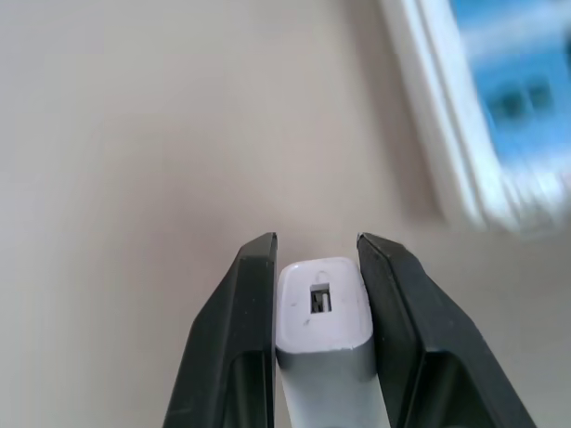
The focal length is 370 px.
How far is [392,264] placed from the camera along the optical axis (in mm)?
77

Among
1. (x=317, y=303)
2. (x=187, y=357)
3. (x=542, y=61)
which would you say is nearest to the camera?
(x=187, y=357)

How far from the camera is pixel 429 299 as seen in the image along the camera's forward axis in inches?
2.64

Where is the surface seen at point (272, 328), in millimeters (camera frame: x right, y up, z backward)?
(-2, -21, -66)

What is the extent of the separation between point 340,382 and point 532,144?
0.10m

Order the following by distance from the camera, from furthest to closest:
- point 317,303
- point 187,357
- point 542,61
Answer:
point 542,61
point 317,303
point 187,357

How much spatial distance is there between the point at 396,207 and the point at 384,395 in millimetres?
89

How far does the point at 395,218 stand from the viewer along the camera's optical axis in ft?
0.48

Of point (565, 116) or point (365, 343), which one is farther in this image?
point (565, 116)

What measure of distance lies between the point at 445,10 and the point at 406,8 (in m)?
0.01

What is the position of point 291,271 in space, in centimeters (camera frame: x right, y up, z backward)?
(0.2, -1.5, -9.4)

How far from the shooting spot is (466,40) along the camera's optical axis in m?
0.12

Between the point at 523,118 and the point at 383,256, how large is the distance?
7.4 centimetres

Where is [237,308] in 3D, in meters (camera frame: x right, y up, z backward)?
(-0.009, -0.018, -0.069)

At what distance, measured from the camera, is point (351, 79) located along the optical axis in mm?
153

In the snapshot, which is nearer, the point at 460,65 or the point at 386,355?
the point at 386,355

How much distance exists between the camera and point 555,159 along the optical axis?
113 mm

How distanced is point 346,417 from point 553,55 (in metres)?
0.12

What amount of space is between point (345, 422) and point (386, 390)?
0.02m

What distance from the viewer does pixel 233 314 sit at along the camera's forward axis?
0.07m

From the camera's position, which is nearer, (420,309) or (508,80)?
(420,309)

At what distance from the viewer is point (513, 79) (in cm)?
11.4

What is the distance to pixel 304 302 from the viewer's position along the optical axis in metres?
0.08
